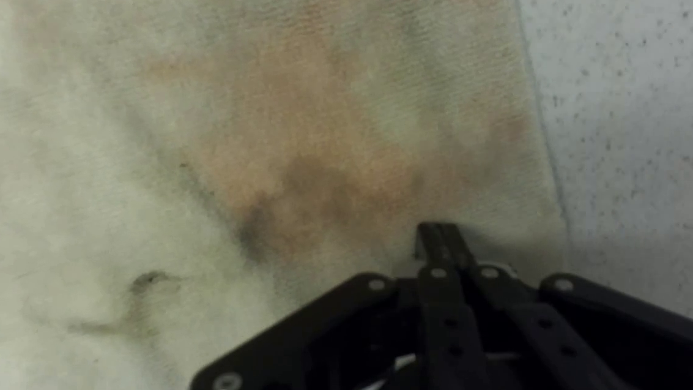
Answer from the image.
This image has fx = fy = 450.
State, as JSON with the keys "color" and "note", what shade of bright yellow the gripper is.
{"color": "black", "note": "The gripper is not bright yellow; it is black."}
Is the stained fabric at [303, 116] more than 9 cm from where the picture was taken? Answer yes or no.
Yes.
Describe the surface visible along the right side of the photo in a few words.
Pale, dark-speckled surface
What's the camera's distance to the spot at pixel [525, 95]?
16 cm.
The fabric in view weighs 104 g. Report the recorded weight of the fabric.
104 g
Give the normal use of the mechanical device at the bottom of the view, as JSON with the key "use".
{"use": "grasping and holding objects"}
If I drew a straight line from the stained fabric at [303, 116] to the spot at pixel [525, 95], how long would it be?
8 cm.
